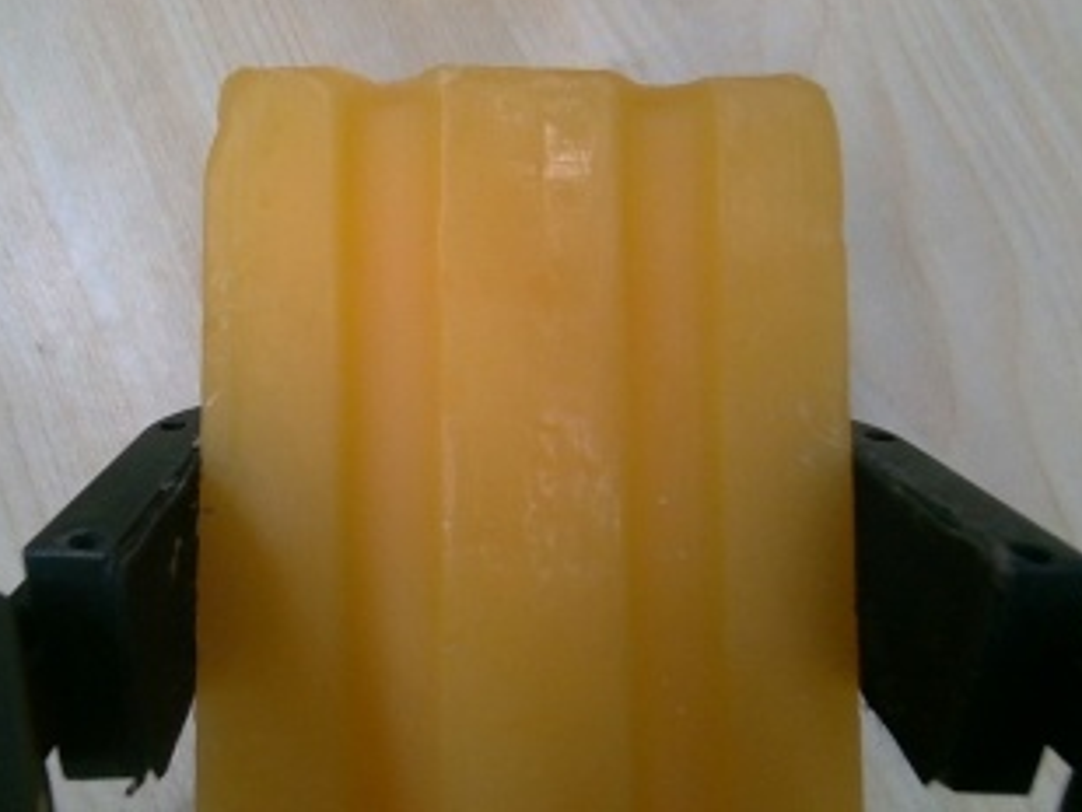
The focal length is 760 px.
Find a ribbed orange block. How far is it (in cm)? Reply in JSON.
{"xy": [526, 593], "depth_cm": 7.4}
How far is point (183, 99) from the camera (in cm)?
14.4
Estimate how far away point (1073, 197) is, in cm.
14.6
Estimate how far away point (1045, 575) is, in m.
0.061
